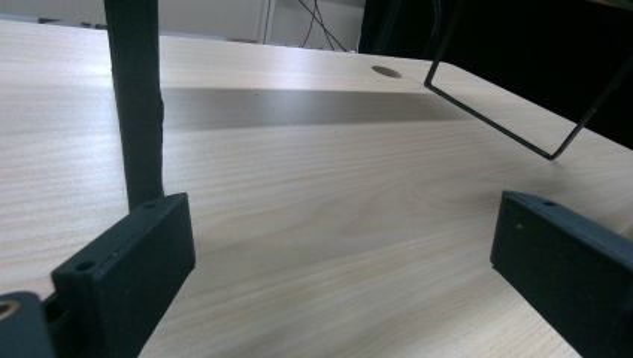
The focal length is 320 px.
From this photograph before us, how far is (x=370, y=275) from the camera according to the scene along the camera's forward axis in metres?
0.141

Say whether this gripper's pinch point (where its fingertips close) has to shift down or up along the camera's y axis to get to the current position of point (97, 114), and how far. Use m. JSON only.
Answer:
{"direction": "up", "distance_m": 0.049}

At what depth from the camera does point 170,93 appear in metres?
0.243

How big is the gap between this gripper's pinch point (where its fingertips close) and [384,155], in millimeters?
129

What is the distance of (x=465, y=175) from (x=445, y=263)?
10.2 centimetres

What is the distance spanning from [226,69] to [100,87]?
0.108 m

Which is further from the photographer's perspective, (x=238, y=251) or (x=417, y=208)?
(x=417, y=208)

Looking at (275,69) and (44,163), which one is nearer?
(44,163)

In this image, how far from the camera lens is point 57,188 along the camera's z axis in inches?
5.92

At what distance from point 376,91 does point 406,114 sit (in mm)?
54

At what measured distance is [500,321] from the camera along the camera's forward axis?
13.4 cm

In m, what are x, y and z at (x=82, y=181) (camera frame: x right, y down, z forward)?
(-0.114, 0.001, 0.158)

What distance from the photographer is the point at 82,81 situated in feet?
0.794

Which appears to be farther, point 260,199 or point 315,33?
point 315,33

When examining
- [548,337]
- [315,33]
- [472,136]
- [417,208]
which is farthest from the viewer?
[315,33]

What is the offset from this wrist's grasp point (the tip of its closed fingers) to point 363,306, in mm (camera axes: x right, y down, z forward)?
(8, 44, 14)

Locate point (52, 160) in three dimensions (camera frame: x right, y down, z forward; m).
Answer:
(-0.135, -0.010, 0.165)

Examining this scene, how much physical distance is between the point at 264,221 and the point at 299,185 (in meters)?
0.036

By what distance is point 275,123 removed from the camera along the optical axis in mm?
238

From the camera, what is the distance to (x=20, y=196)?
14.2cm

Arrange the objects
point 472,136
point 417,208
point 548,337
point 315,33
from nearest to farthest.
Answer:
point 548,337 → point 417,208 → point 472,136 → point 315,33

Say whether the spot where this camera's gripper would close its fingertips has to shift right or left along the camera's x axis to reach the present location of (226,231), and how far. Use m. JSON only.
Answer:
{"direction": "left", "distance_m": 0.050}

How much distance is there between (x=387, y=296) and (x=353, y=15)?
1.635m

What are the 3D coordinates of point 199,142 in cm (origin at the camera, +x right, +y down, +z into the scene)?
(-7.0, -2.2, 19.6)

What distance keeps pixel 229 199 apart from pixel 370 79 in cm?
27.2

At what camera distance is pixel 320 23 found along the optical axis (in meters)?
1.484

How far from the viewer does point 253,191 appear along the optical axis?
170 millimetres
